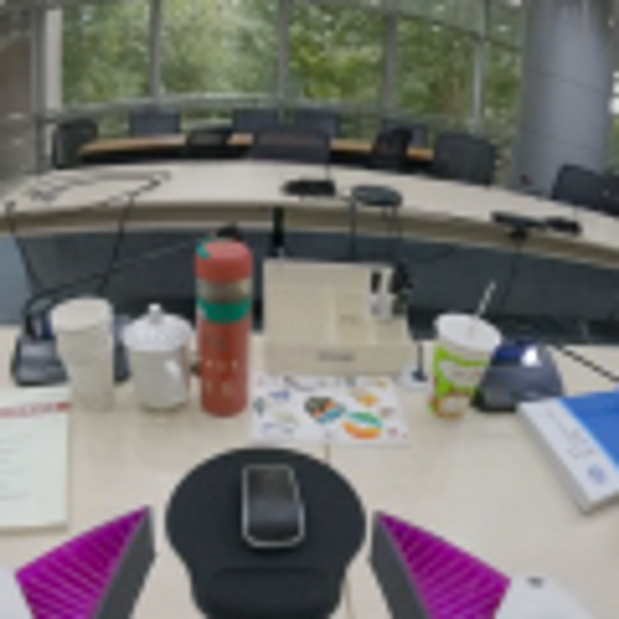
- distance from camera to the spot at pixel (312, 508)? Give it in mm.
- 452 millimeters
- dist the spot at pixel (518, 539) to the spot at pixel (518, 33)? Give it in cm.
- 655.3 centimeters
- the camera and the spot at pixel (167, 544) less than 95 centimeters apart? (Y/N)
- Y
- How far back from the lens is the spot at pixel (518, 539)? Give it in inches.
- 16.9 inches
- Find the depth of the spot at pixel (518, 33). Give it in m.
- 4.782 meters
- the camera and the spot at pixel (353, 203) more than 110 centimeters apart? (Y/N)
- Y
